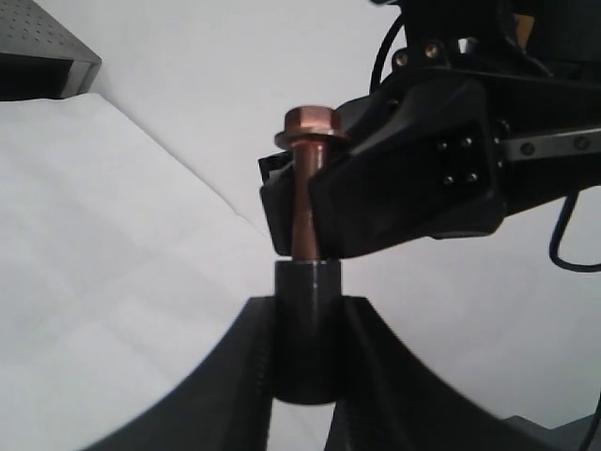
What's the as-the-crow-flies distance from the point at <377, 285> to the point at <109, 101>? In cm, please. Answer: about 57.1 centimeters
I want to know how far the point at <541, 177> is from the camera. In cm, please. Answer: about 14.9 centimeters
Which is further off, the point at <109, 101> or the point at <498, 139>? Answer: the point at <109, 101>
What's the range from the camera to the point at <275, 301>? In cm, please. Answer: about 11.2 centimeters
